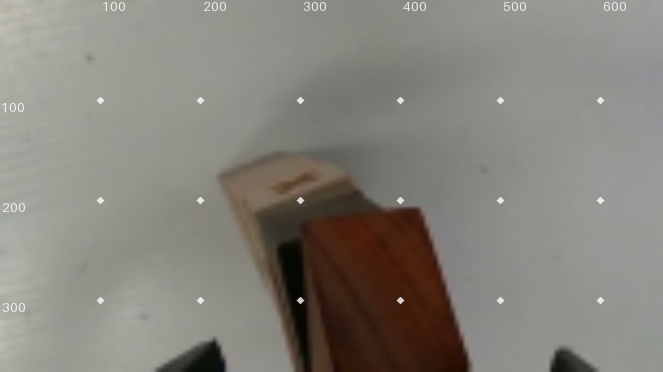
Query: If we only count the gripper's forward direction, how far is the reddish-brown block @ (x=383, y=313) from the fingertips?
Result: 0.010 m
